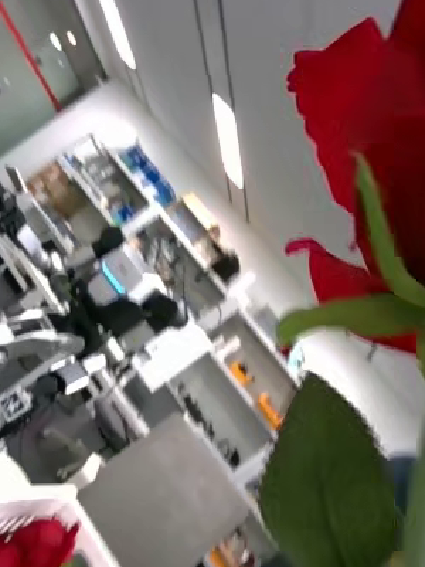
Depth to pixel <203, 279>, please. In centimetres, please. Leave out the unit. 611.4
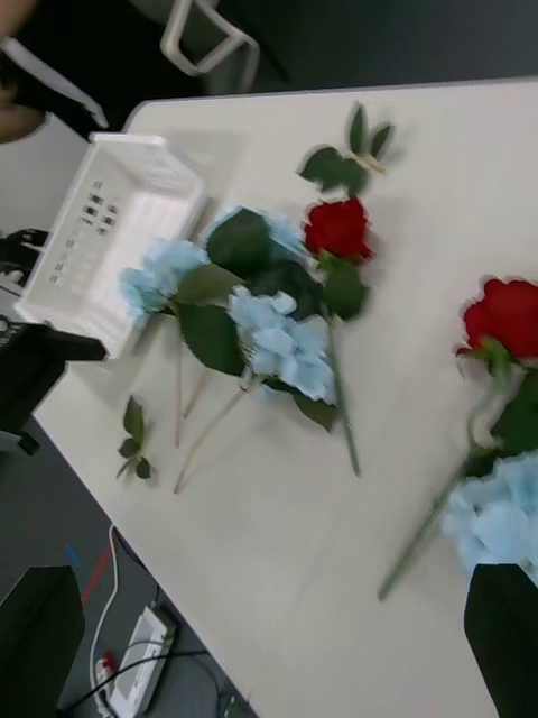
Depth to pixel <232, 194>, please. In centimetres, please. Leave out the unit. 71.5
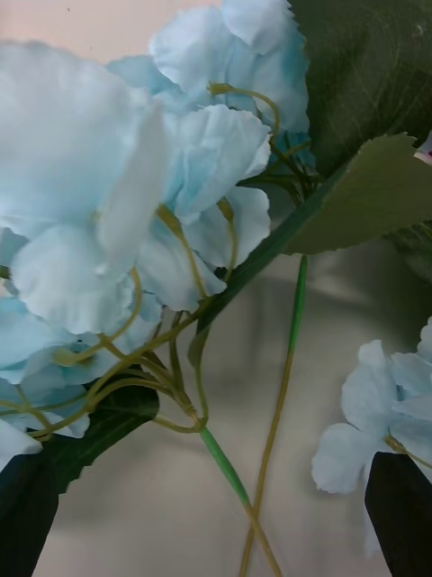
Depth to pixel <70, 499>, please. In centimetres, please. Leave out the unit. 16.0
